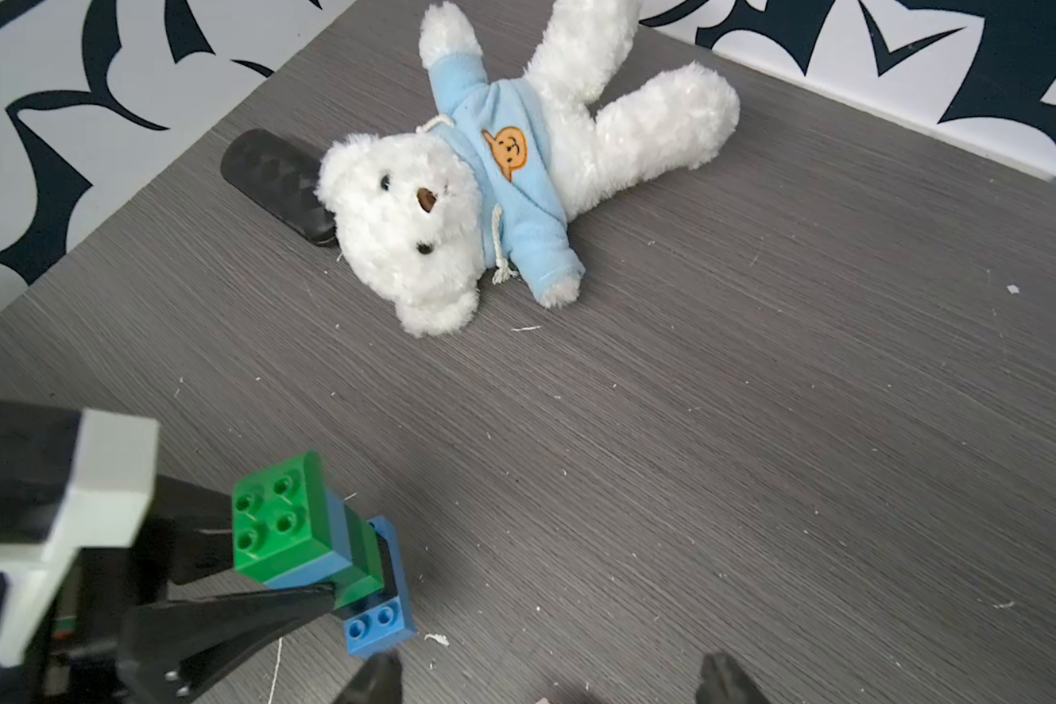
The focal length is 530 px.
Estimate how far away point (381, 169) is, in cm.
37.4
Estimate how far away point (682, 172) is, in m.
0.47
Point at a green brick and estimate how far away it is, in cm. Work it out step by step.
Location: (282, 536)
Opposite edges: (233, 523), (328, 513)
Span in pixels = sqrt((328 - 233)^2 + (523 - 513)^2) = 96 px
Real span: about 3.9 cm
Distance = focal length * real span / span in pixels = 530 * 3.9 / 96 = 21.5 cm
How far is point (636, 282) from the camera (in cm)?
42.8
